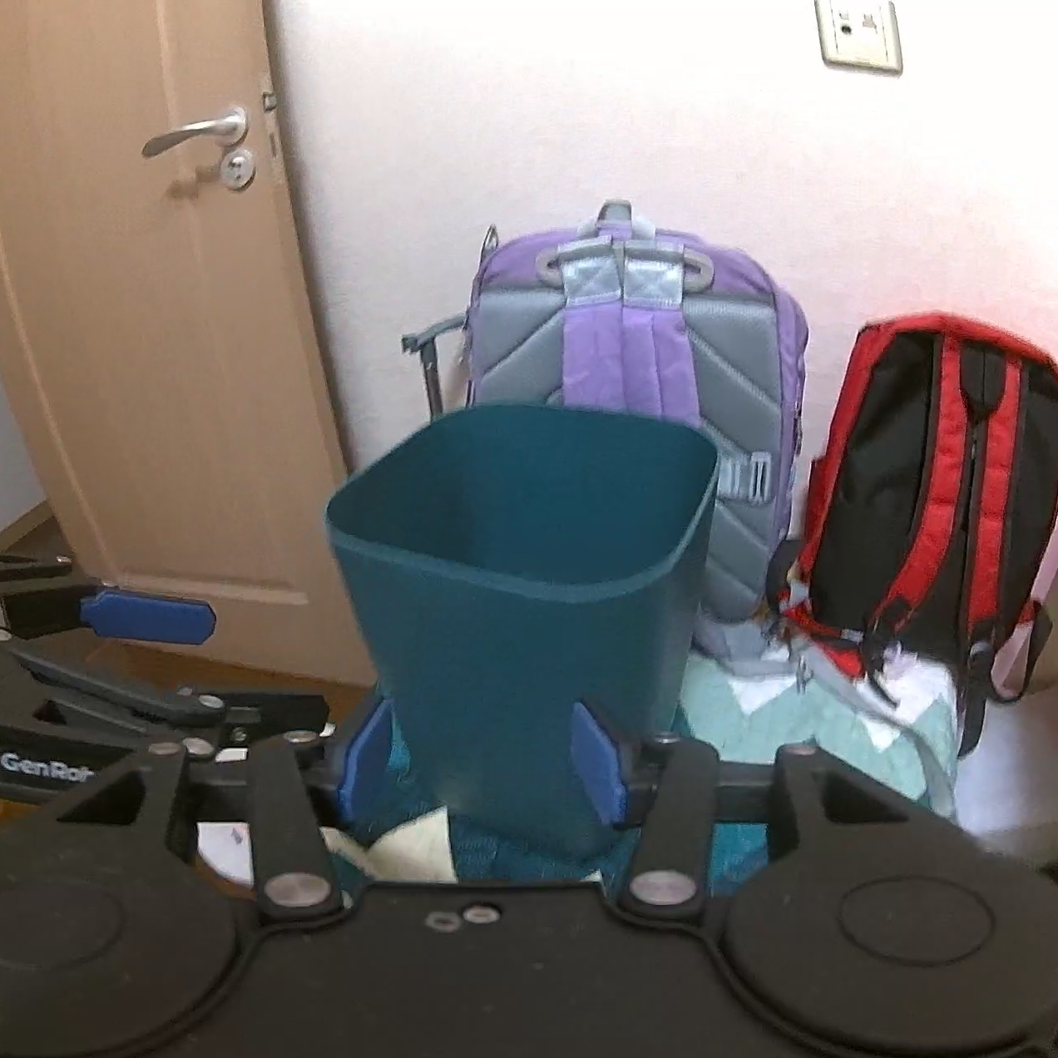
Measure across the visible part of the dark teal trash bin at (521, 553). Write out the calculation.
True size ≈ 33.6 cm
Opposite edges: (468, 816), (538, 406)
Apparent size = √((538 − 468)² + (816 − 406)²) = 416 px
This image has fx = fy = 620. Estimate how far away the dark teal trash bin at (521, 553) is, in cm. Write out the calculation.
Distance = focal length × true size / apparent size = 620 × 33.6 / 416 = 50.1 cm
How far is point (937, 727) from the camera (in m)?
0.482
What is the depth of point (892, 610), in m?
0.520
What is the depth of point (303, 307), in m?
0.754
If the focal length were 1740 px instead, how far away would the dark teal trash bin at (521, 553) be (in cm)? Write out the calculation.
Distance = focal length × true size / apparent size = 1740 × 33.6 / 416 = 140.5 cm
